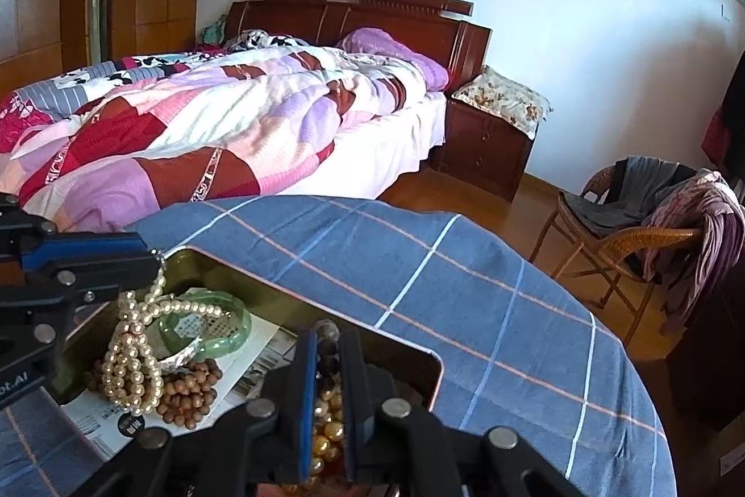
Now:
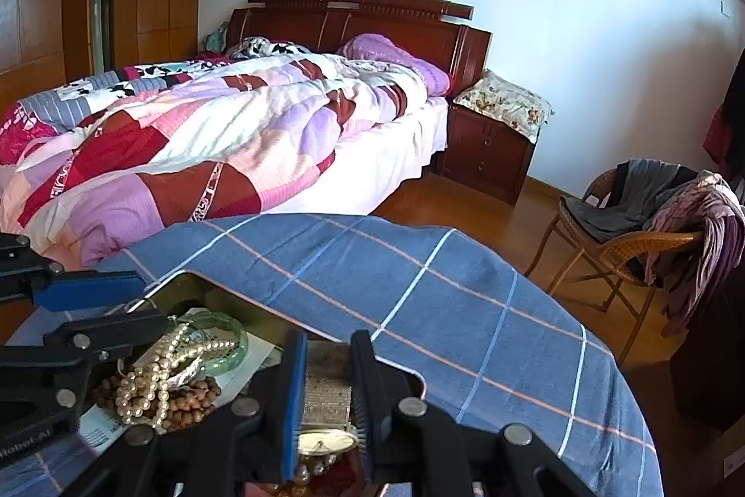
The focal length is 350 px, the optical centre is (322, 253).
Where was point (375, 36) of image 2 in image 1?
[375, 30]
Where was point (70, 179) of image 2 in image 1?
[66, 165]
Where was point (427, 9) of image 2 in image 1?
[427, 4]
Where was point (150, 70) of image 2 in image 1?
[148, 60]
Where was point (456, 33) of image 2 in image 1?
[456, 28]
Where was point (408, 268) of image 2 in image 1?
[416, 251]
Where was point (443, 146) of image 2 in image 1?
[441, 141]
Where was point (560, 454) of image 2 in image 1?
[574, 442]
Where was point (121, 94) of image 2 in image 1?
[118, 82]
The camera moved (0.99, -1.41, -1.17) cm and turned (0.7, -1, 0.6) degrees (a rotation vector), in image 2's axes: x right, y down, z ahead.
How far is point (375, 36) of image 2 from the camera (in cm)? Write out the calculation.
Same point in image 1: (375, 30)
Lens distortion: too large to triangulate
Estimated depth ~ 177.6 cm
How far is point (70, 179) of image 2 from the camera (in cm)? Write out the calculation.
Same point in image 1: (66, 165)
Lens distortion: too large to triangulate
Estimated depth ~ 61.6 cm
